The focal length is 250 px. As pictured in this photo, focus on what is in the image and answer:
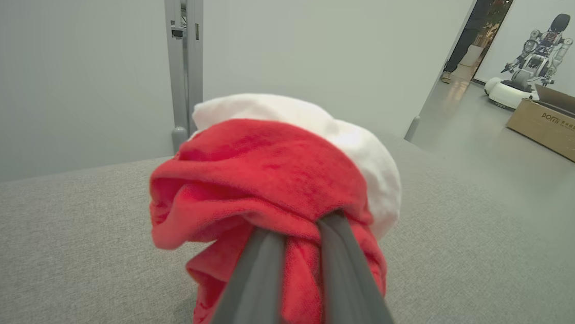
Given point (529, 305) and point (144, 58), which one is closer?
point (529, 305)

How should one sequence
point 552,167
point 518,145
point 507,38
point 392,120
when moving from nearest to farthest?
point 392,120 < point 552,167 < point 518,145 < point 507,38

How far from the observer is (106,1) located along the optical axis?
1.565 feet

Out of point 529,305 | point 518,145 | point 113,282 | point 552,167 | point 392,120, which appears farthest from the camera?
point 518,145

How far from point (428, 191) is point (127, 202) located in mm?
438

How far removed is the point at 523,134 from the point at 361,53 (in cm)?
212.2

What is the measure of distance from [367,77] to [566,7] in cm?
383.5

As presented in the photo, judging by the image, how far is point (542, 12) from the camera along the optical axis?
9.530 feet

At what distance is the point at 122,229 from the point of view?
0.253 metres

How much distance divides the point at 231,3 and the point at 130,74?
0.283 m

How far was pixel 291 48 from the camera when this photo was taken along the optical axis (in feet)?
2.320

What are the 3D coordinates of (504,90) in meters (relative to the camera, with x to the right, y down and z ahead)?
(2.492, -0.818, 2.708)

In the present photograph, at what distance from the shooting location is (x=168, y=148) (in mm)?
710

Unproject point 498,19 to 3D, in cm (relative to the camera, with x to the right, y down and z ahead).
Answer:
(299.6, -202.5, 332.4)

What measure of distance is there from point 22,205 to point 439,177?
60.6 centimetres

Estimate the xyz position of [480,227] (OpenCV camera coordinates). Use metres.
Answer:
(0.292, 0.098, 0.360)

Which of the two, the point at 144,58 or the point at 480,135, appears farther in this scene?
the point at 480,135

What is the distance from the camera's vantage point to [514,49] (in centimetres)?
322.5

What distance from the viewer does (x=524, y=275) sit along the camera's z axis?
0.302 m

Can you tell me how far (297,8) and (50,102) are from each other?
2.005ft

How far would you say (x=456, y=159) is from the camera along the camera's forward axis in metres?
1.458

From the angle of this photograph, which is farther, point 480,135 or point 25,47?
point 480,135

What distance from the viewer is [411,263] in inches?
11.05
